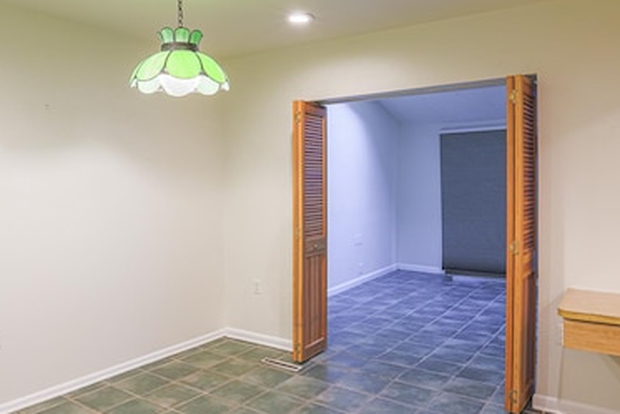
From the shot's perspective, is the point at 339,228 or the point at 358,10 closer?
the point at 358,10

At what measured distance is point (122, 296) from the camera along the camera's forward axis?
13.3 feet

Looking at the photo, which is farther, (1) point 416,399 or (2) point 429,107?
(2) point 429,107

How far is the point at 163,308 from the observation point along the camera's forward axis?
443 centimetres

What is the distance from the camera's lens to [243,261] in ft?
16.3

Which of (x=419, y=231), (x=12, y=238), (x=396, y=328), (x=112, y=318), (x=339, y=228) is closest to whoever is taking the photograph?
(x=12, y=238)

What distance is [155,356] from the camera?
171 inches

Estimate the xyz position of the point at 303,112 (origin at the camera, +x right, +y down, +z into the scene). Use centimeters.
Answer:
(-7, -79, 434)

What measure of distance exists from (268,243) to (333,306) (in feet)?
6.16

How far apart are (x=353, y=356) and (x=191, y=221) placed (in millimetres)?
1826

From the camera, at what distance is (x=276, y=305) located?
4.79 m

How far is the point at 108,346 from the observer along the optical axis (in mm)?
3953

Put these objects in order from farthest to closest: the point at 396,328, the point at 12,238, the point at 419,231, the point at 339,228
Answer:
the point at 419,231 → the point at 339,228 → the point at 396,328 → the point at 12,238

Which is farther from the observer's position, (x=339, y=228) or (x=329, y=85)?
(x=339, y=228)

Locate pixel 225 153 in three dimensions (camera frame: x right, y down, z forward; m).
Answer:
(-0.83, -0.51, 4.99)

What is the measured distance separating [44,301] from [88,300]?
358mm

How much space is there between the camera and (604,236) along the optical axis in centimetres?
344

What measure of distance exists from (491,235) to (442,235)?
2.28 feet

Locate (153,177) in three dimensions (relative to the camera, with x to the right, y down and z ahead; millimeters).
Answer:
(-1319, -252, 4301)

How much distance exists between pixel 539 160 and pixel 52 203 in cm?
330

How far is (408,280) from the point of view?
8.03 metres

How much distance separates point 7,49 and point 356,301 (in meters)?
4.74

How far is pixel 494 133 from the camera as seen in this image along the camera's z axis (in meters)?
7.99
